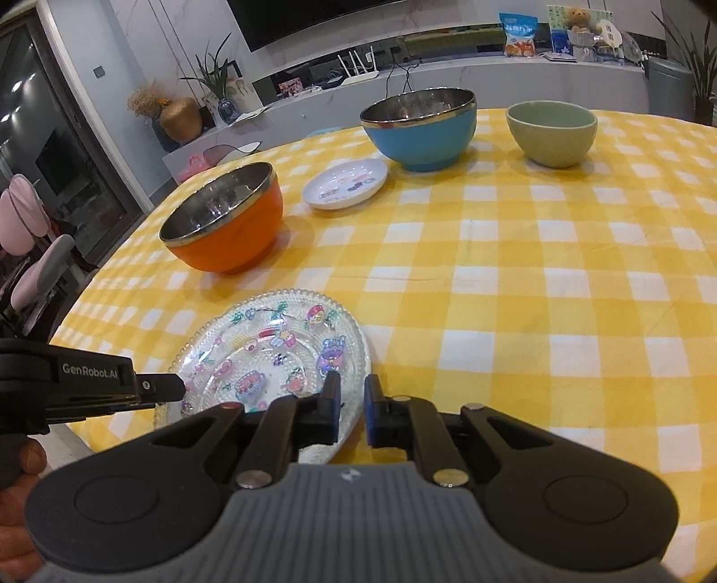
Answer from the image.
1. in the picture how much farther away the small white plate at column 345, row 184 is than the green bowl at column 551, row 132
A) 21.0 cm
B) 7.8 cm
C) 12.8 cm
C
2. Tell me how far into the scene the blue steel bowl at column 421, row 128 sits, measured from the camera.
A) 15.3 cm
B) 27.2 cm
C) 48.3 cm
B
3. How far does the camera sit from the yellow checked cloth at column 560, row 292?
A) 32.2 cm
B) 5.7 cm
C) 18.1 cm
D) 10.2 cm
C
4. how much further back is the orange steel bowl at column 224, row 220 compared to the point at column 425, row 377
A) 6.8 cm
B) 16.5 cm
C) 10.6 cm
A
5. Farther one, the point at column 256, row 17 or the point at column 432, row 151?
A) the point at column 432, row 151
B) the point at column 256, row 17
B
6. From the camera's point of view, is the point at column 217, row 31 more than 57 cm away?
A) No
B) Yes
B
